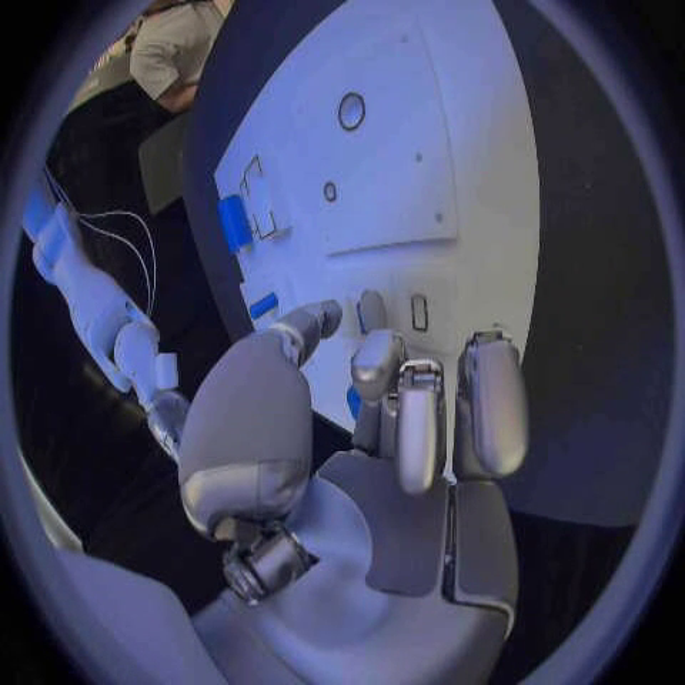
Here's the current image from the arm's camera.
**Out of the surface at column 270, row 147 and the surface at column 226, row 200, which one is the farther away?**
The surface at column 226, row 200.

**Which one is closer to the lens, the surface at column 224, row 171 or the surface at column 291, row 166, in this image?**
The surface at column 291, row 166.

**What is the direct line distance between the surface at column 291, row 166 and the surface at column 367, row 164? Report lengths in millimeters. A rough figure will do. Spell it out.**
Seventy-seven millimetres.

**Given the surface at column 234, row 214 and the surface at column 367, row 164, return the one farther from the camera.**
The surface at column 234, row 214.

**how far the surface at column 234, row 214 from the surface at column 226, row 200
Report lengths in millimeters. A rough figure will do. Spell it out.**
Twenty millimetres.

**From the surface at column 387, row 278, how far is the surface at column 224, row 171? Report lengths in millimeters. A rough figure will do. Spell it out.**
Two hundred seventy-three millimetres.

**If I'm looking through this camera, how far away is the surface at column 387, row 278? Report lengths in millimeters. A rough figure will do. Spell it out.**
One hundred thirty-eight millimetres.

